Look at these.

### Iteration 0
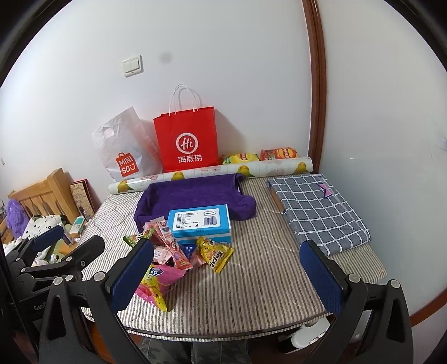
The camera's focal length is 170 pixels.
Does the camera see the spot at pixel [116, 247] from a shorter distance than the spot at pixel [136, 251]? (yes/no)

No

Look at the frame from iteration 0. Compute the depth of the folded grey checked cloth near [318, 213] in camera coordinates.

About 445 mm


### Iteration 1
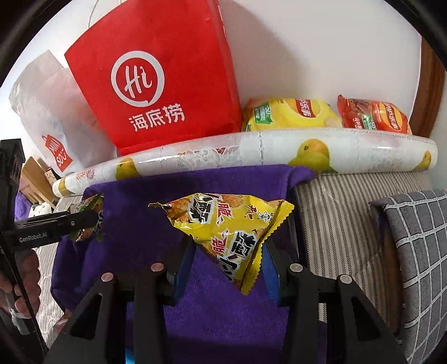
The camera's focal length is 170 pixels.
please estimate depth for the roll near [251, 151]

About 187 mm


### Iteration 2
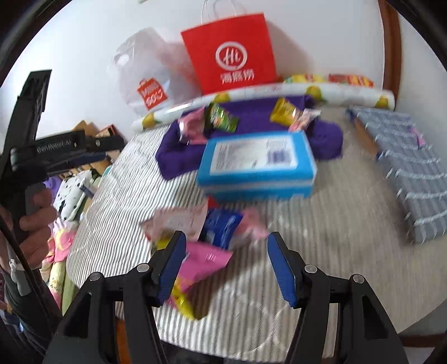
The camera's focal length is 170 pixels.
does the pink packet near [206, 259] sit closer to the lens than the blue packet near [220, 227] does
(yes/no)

Yes

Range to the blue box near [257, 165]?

About 216 mm

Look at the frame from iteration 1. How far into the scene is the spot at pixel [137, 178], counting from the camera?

About 222 mm

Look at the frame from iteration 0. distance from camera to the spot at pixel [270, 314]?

About 257 mm

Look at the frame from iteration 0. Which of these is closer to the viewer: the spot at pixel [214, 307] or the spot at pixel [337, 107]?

The spot at pixel [214, 307]

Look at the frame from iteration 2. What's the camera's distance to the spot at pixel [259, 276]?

About 185 mm

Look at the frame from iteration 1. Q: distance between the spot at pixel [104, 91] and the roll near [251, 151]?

About 229 mm

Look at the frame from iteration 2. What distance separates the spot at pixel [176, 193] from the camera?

About 304 mm

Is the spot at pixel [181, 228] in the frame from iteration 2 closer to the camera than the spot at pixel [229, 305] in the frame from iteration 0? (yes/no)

Yes

